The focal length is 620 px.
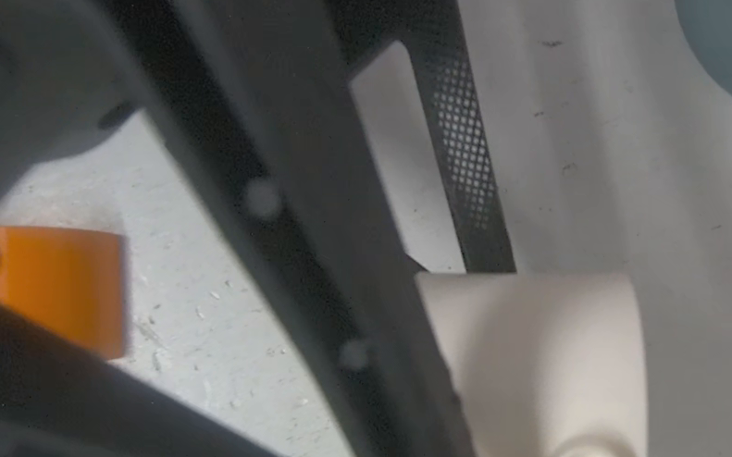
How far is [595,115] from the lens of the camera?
17.7cm

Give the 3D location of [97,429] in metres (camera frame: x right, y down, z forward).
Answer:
(-0.026, 0.019, 0.065)

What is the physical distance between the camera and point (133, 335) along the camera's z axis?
181 mm

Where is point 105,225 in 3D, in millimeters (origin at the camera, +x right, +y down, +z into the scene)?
(-69, 0, 184)

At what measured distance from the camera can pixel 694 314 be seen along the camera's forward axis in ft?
0.55

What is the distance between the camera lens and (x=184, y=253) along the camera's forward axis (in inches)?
7.14

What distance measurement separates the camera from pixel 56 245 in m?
0.18

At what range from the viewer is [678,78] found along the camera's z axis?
6.96 inches

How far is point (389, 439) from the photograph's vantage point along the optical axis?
0.06 metres

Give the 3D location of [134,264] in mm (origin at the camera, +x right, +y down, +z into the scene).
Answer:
(-61, 10, 182)

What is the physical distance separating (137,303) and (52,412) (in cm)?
12.2

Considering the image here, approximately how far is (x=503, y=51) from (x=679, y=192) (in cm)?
6.4

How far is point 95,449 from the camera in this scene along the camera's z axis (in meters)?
0.06

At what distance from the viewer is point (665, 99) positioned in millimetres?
176

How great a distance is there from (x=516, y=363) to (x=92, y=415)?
0.165ft
